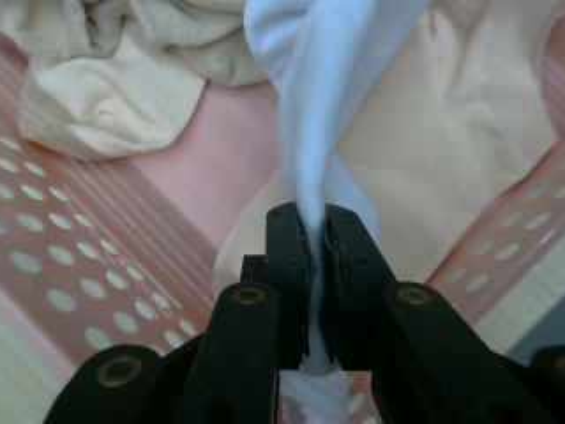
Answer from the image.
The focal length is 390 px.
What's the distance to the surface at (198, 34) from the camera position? Around 6.1in.
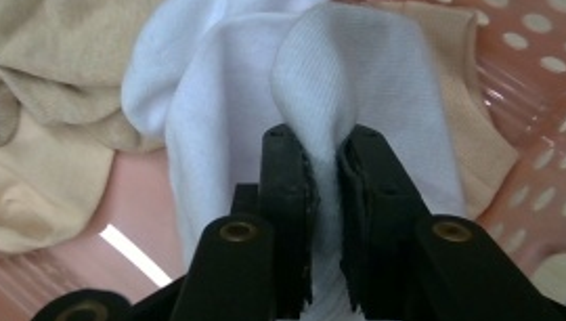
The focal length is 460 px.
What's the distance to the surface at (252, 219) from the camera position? Around 3.0in.
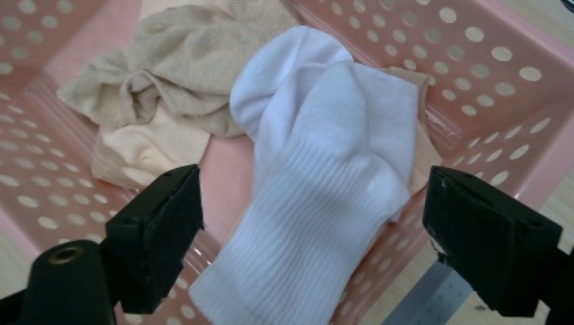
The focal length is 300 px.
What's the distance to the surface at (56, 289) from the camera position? Around 2.0in.
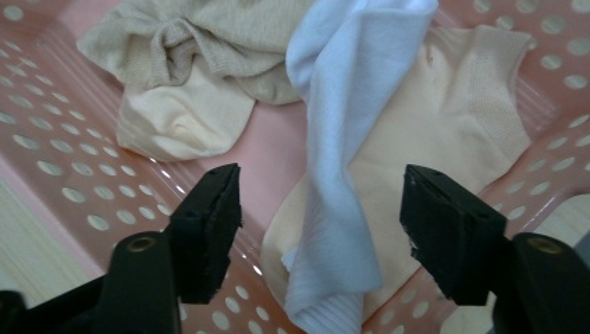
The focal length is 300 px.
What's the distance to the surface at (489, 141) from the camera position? Around 6.4in.
